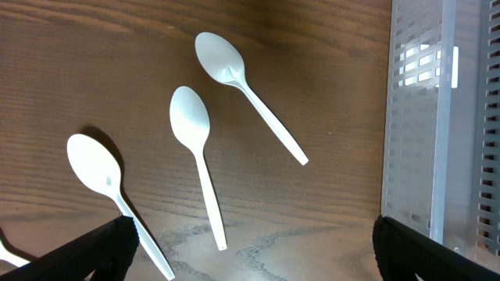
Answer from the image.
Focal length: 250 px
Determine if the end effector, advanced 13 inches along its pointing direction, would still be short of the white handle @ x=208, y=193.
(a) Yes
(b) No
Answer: (b) No
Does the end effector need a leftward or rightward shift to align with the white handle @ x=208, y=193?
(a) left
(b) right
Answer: (a) left
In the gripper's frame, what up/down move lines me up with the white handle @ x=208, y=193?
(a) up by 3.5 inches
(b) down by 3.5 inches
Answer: (b) down by 3.5 inches
